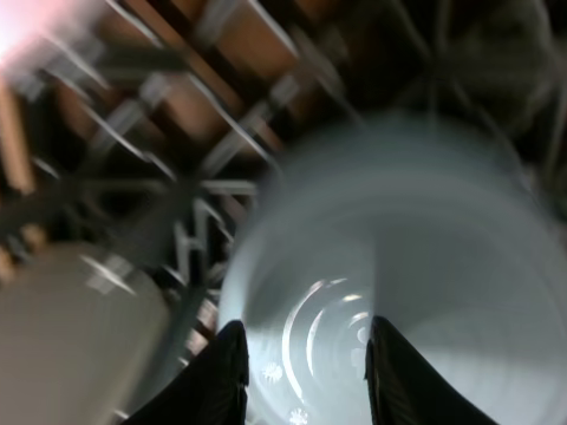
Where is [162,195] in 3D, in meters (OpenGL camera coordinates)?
(-0.054, 0.008, -0.174)

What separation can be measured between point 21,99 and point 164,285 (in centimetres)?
10.0

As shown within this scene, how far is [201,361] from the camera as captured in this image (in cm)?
7.4

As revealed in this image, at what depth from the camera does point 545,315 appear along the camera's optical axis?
9.6 cm

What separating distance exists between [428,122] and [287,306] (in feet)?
0.332

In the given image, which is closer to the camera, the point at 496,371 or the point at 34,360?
the point at 496,371

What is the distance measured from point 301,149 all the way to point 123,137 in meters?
0.075

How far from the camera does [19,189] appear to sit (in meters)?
0.169

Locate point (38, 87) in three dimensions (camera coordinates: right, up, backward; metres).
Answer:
(-0.103, 0.053, -0.165)

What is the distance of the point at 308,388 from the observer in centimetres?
10.7

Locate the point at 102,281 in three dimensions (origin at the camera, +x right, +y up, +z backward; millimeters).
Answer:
(-73, -28, -158)

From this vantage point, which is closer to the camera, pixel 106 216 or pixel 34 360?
pixel 34 360

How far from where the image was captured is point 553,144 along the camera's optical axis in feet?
0.511

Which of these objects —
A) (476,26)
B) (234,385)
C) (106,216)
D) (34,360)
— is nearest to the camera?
(234,385)

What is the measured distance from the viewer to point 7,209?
0.133m

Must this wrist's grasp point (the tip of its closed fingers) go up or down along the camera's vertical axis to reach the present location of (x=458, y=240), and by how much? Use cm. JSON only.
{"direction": "up", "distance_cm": 2.7}

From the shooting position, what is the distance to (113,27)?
6.12 inches

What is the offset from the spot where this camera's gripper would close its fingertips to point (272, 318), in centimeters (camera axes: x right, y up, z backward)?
(-0.7, 0.5, -1.1)

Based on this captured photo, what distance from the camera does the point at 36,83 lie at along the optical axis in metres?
0.163

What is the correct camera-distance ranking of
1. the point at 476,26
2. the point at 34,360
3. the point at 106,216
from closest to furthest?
the point at 34,360 < the point at 476,26 < the point at 106,216

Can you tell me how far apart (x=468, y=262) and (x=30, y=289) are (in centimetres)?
14.9

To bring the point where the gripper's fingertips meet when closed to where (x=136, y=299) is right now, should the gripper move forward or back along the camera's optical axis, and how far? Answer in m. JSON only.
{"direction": "forward", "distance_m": 0.070}

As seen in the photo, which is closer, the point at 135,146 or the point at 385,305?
the point at 385,305

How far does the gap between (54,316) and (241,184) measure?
85mm

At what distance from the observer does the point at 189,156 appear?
6.77 inches

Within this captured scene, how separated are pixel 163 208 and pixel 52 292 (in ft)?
0.176

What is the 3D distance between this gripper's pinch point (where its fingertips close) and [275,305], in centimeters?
1.5
